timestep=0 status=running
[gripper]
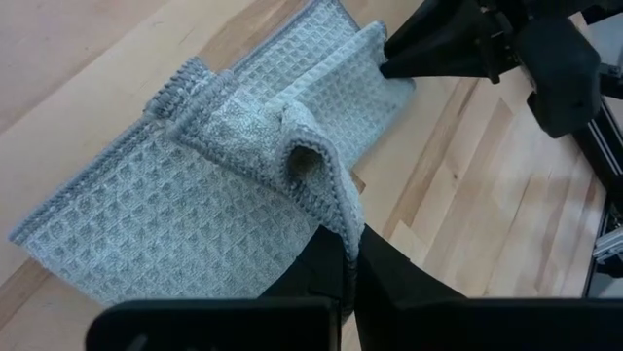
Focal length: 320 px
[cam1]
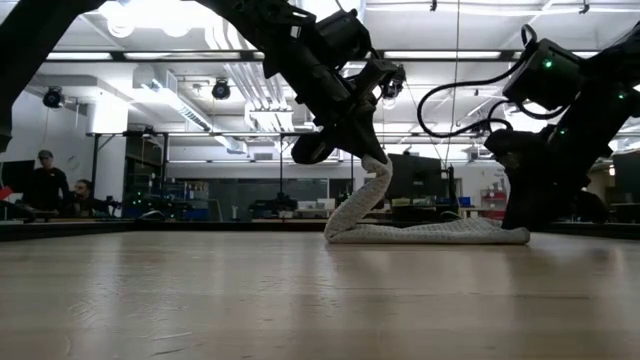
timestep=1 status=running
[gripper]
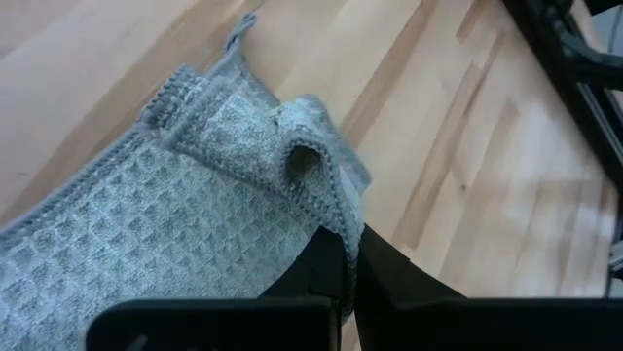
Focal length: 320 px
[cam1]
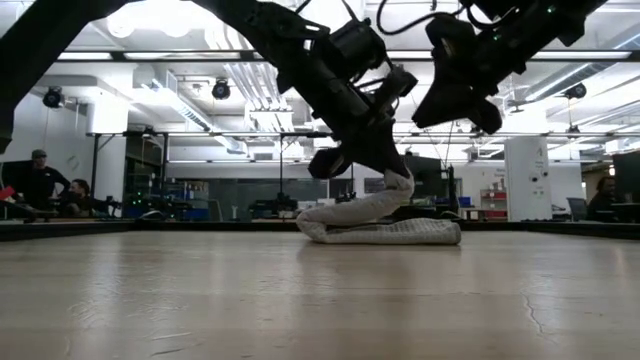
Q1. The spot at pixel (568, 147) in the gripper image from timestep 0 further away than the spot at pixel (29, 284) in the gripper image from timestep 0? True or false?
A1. true

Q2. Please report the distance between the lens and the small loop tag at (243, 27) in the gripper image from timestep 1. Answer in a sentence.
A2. The small loop tag at (243, 27) in the gripper image from timestep 1 has a depth from the camera of 170mm.

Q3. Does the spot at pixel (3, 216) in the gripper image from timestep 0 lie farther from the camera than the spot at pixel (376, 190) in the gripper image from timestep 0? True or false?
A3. false

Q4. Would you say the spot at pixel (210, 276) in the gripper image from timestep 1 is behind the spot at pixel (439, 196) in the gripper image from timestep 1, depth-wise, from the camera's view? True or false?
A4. false

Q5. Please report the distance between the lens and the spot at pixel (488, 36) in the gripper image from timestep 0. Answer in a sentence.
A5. The spot at pixel (488, 36) in the gripper image from timestep 0 has a depth from the camera of 188mm.

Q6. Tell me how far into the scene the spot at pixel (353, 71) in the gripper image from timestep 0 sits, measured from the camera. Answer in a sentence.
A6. In camera coordinates, the spot at pixel (353, 71) in the gripper image from timestep 0 has a depth of 228mm.

